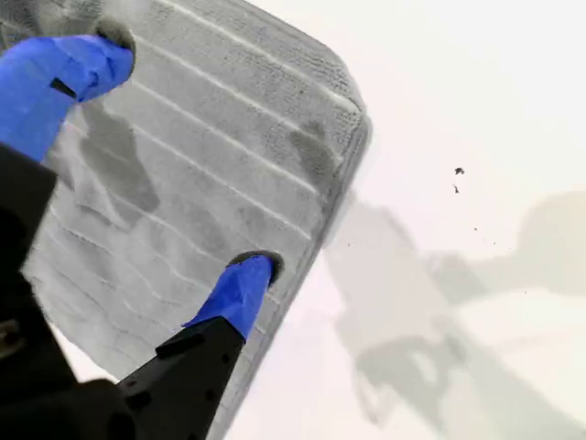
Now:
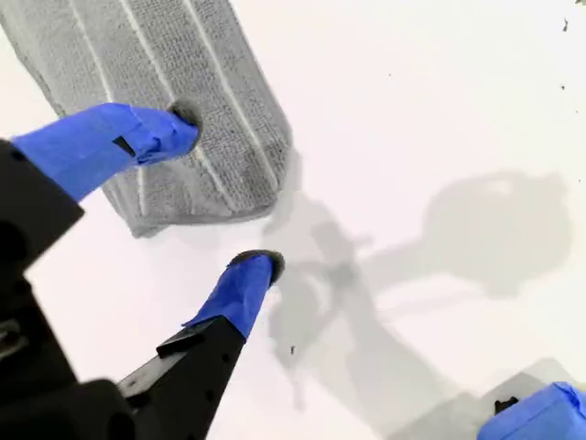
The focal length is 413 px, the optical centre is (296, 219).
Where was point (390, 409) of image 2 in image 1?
out of view
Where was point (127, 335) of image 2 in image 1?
out of view
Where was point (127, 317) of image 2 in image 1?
out of view
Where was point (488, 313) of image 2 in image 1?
out of view
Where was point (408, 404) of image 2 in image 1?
out of view
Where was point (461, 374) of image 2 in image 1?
out of view
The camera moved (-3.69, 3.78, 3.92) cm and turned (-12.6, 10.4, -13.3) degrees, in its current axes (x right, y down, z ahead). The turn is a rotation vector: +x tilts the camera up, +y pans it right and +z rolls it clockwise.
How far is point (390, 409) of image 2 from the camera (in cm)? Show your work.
In image 1: out of view, so can't triangulate
Depth ≈ 19.2 cm
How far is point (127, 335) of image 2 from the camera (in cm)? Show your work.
In image 1: out of view, so can't triangulate
Depth ≈ 24.9 cm
